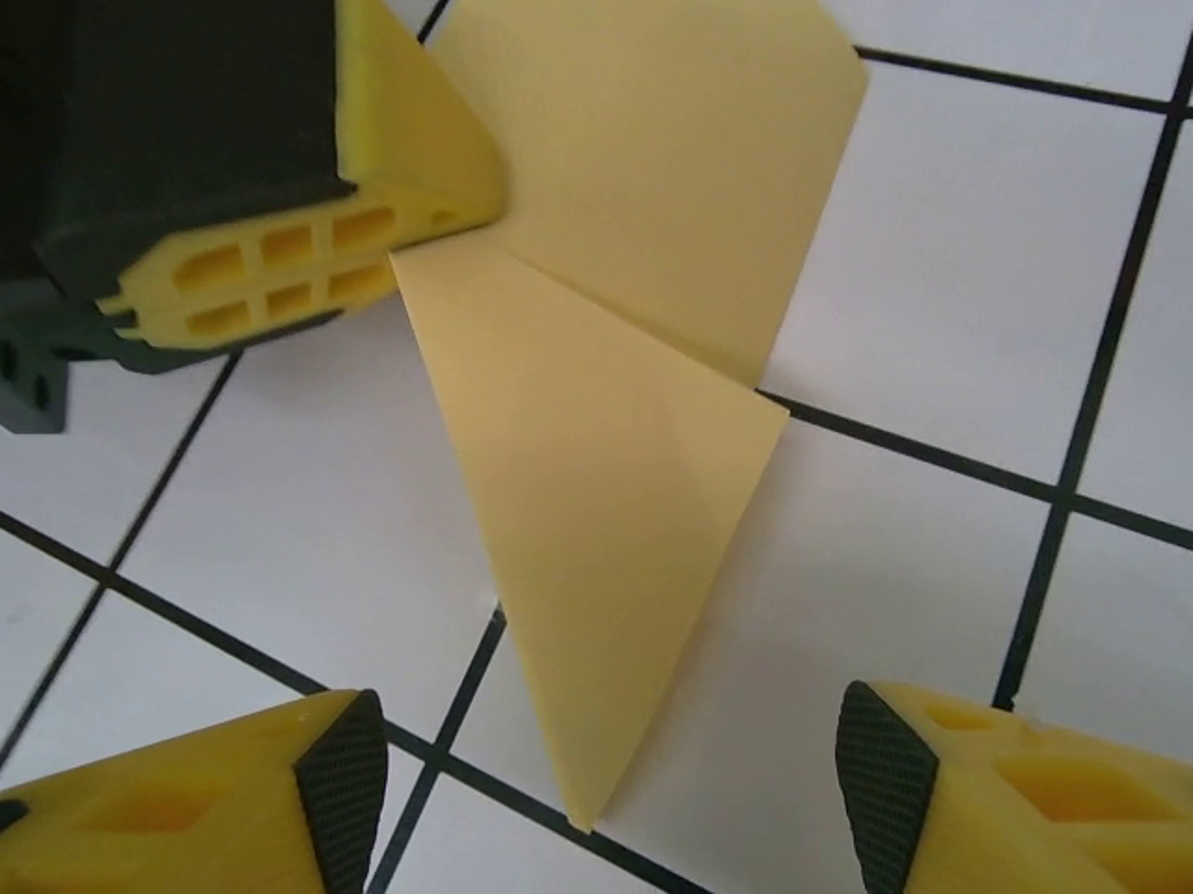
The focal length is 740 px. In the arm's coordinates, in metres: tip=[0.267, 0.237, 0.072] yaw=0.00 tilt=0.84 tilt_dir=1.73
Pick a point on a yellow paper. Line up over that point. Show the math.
Yellow paper: pixel (616, 457)
Where the gripper would land: (657, 728)
Offset right in the image ~ -0.003 m
Offset up in the image ~ 0.046 m
Image right, in the arm's axes = (cos(yaw), sin(yaw)) = (cos(0.00), sin(0.00)) = (1.000, 0.000)
Image up, in the arm's axes = (-sin(yaw), cos(yaw)) = (0.000, 1.000)
Move = offset right * image right + offset up * image up = -0.003 * (1.000, 0.000) + 0.046 * (0.000, 1.000) = (-0.003, 0.046) m
Target = tip + move = (0.267, 0.237) + (-0.003, 0.046) = (0.264, 0.283) m
Distance to move = sqrt((-0.003)**2 + 0.046**2) = 0.046 m
Lined up to begin with (within 0.02 m)? 0.046 >= 0.02, so no
